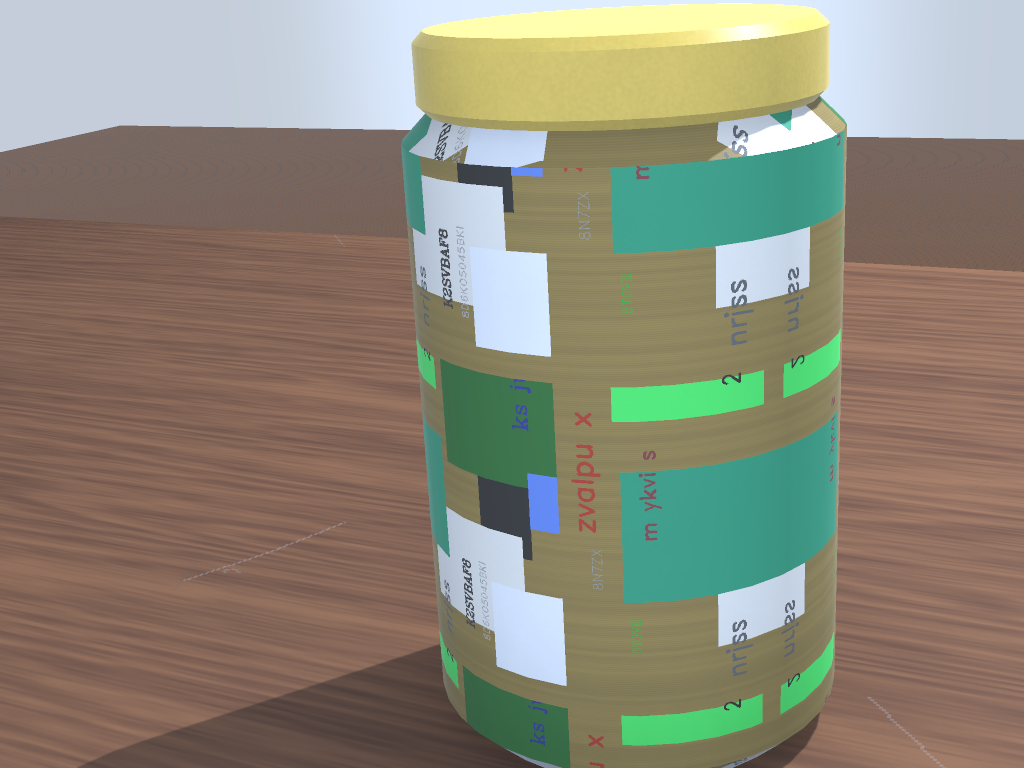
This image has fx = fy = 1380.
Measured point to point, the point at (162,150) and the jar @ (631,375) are 5557 mm apart.
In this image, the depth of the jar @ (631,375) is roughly 231 mm.
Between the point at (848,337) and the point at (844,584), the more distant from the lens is the point at (848,337).
